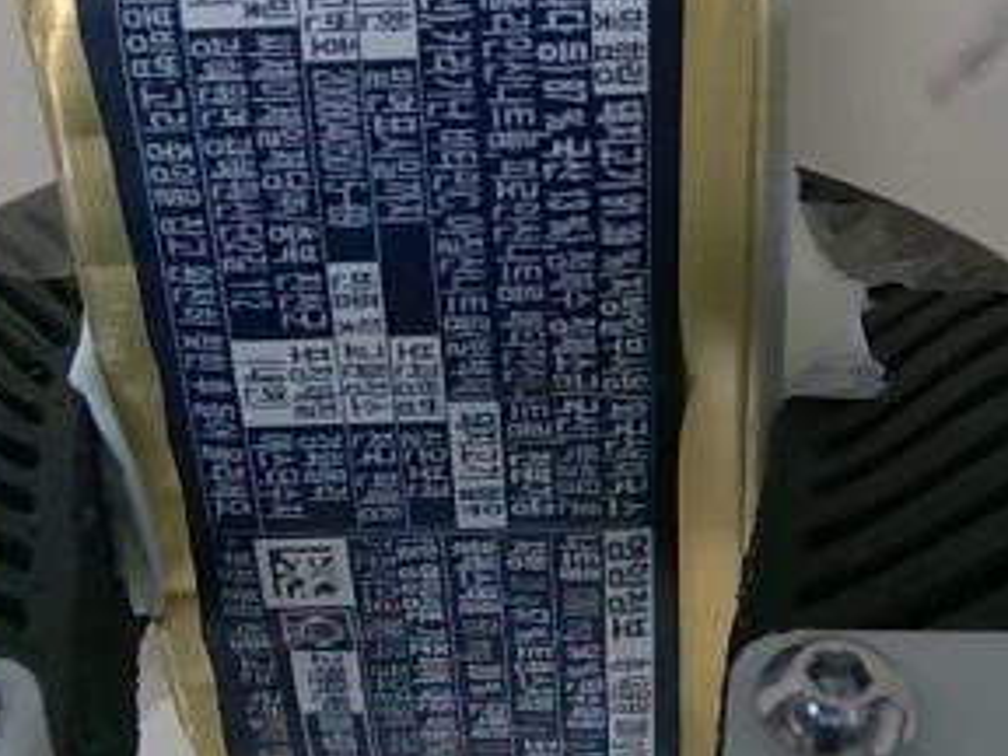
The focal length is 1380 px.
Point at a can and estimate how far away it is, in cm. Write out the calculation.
Location: (355, 106)
Edge pixels: (73, 247), (784, 234)
Size in the image = √((784 − 73)² + (247 − 234)²) = 711 px
Real size ≈ 4.5 cm
Depth = focal length × real size / size in the image = 1380 × 4.5 / 711 = 8.7 cm
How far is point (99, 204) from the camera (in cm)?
8.6
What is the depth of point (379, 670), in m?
0.102
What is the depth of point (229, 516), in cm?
9.6
